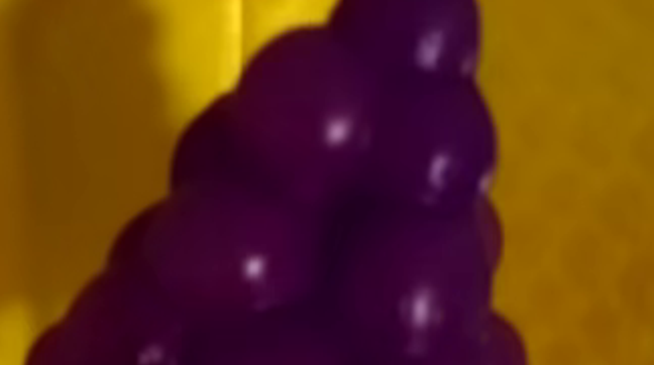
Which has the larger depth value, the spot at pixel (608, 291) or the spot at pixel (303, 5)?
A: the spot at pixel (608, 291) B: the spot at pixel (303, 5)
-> B
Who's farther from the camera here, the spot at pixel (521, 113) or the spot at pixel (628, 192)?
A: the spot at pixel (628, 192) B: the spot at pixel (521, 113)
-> B
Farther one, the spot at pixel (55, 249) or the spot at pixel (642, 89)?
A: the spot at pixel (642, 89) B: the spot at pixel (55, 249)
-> B
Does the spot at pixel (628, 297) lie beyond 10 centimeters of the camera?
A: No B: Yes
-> B
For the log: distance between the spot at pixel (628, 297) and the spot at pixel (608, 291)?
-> 0.7 centimeters
